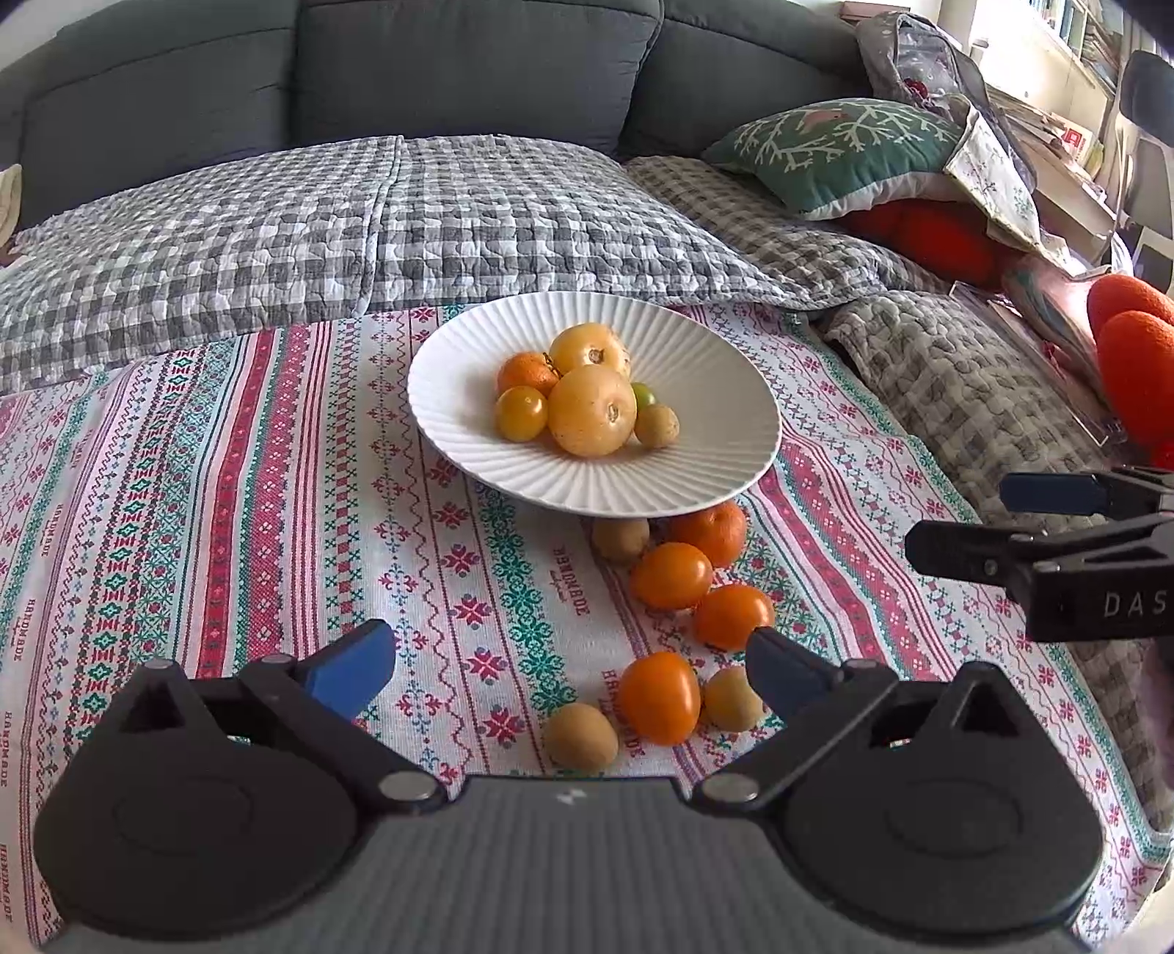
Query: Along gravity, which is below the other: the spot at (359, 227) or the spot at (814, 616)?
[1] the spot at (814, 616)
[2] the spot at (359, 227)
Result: [1]
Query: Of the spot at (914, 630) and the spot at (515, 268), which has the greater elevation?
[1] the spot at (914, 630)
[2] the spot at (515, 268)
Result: [2]
